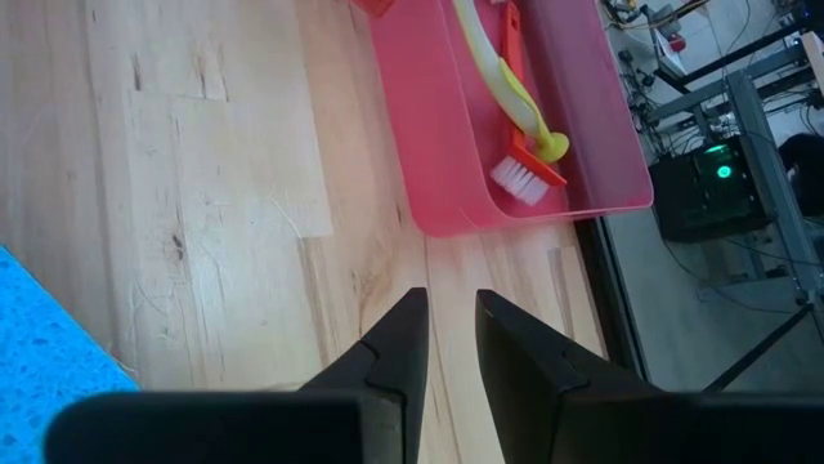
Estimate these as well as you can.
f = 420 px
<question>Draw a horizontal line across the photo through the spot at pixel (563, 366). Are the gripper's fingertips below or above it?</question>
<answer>Above.</answer>
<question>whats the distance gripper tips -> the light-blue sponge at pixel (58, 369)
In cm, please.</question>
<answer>13.0 centimeters.</answer>
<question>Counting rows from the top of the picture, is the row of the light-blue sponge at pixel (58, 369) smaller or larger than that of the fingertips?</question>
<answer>Larger.</answer>
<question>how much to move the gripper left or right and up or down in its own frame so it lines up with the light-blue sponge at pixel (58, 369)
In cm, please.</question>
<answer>12.5 centimeters left and 3.3 centimeters down.</answer>
